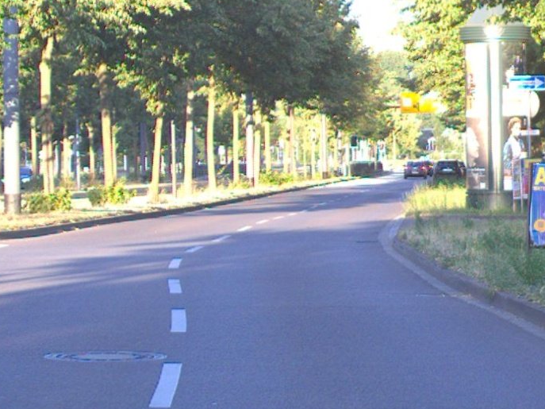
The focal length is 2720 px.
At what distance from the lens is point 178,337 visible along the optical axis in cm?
2120

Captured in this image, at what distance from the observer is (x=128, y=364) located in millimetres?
18819

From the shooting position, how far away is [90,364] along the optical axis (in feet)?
61.4

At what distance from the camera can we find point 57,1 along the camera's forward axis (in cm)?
5780
